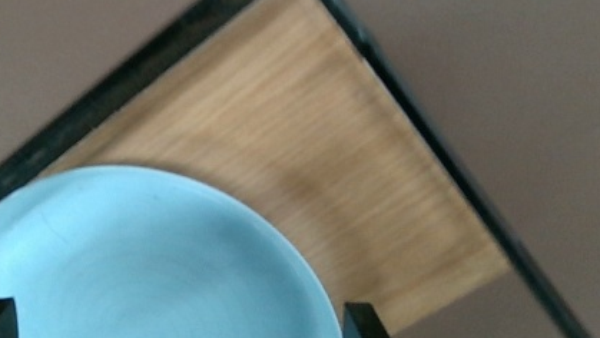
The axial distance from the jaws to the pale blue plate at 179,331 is 0.07 m.
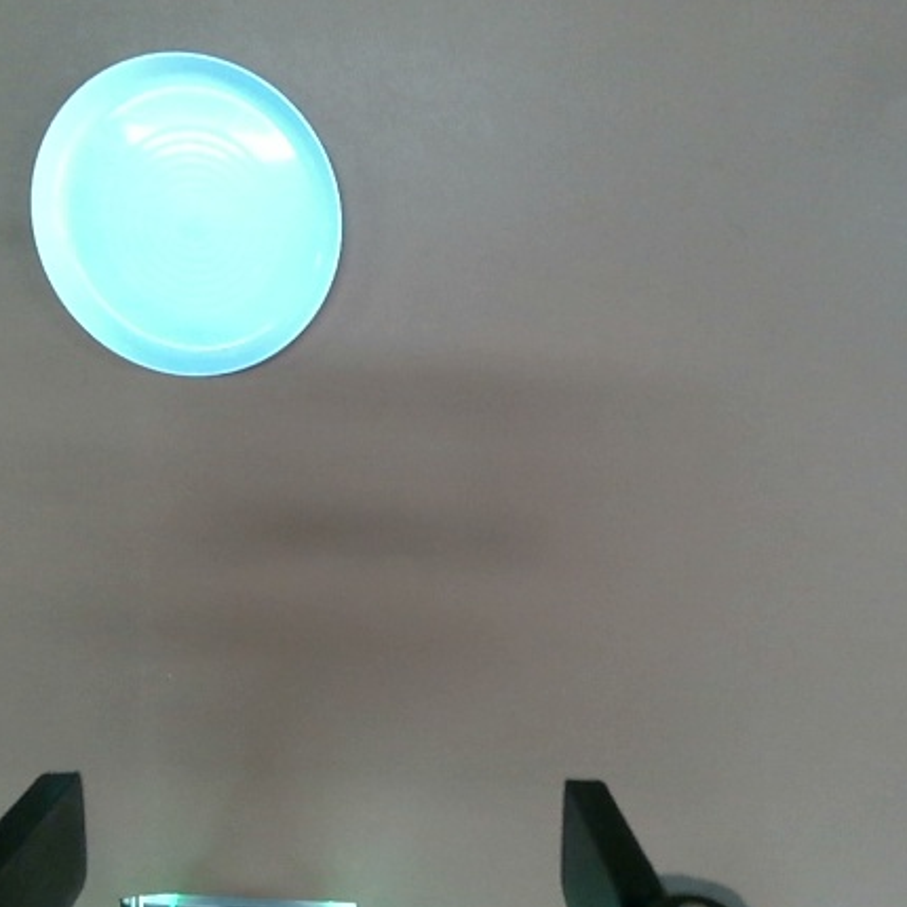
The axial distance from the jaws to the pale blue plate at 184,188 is 0.36 m.
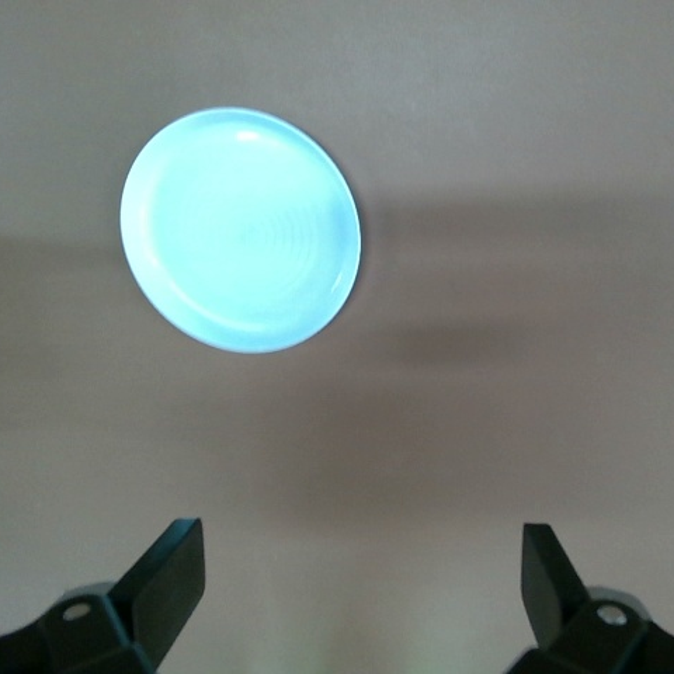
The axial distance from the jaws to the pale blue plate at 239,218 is 0.28 m.
